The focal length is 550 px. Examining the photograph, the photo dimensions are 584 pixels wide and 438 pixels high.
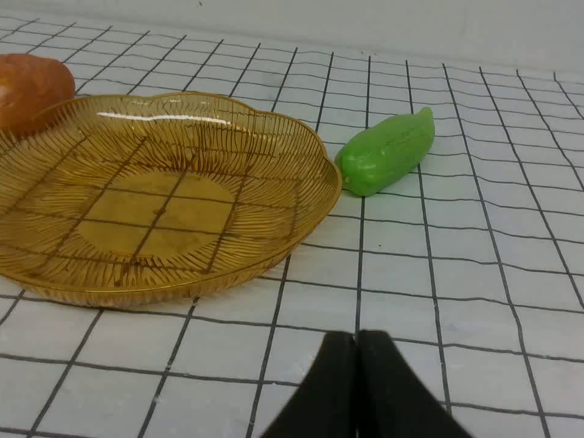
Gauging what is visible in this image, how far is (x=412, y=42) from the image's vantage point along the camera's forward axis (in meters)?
0.721

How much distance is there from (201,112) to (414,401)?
0.423 meters

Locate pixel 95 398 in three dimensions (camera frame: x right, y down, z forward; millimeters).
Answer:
(-94, 87, 275)

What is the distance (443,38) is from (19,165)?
527mm

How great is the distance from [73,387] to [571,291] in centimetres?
30.2

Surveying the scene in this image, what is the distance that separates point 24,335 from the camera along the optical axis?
1.006 feet

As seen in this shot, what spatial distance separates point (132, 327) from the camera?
0.314 meters

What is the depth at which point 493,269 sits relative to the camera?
0.367 m

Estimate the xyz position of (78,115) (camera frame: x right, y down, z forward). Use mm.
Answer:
(-170, -82, 460)

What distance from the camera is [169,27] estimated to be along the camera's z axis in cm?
75.9

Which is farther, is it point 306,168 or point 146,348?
point 306,168

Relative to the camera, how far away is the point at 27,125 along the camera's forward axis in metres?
0.434

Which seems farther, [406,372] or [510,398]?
[510,398]

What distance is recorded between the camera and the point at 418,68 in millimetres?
698

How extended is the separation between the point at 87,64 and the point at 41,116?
8.42 inches

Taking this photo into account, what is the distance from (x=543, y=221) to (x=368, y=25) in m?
0.401

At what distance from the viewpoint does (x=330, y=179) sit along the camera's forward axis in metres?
0.395

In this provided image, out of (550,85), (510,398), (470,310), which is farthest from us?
(550,85)

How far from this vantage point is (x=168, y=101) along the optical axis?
47.6cm

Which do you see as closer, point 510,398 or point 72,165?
point 510,398

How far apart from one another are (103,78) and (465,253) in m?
0.424

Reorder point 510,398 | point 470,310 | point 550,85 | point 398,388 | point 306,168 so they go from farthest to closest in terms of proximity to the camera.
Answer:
1. point 550,85
2. point 306,168
3. point 470,310
4. point 510,398
5. point 398,388

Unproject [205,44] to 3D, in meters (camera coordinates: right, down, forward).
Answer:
(-0.109, -0.222, 0.720)
